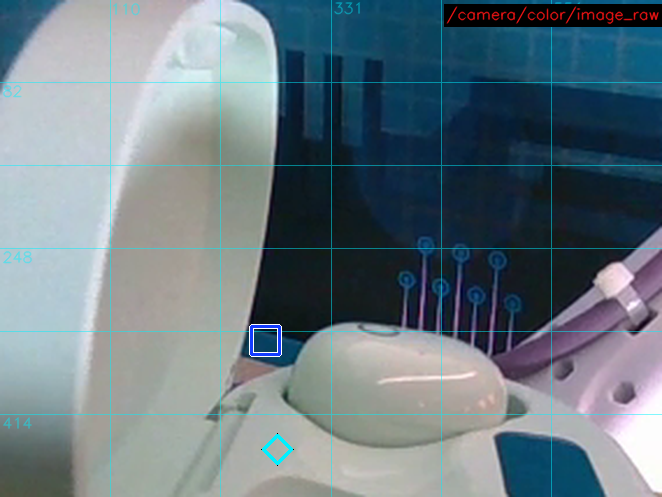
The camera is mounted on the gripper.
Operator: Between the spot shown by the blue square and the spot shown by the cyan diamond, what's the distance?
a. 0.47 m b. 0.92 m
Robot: b
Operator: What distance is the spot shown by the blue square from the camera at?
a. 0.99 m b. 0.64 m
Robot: a
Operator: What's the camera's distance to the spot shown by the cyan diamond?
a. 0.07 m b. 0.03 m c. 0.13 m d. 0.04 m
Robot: a
